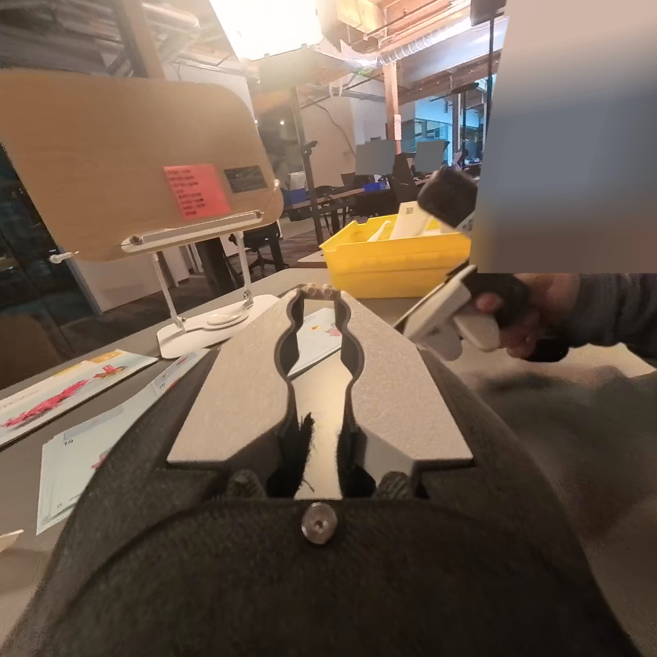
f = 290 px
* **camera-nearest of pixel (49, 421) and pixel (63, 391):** Pixel (49, 421).
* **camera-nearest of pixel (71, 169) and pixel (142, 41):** Pixel (71, 169).
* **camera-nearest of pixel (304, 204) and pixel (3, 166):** Pixel (304, 204).
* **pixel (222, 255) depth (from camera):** 9.8 feet.
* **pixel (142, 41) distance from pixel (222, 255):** 5.6 feet.
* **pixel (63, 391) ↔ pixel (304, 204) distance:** 7.3 feet.
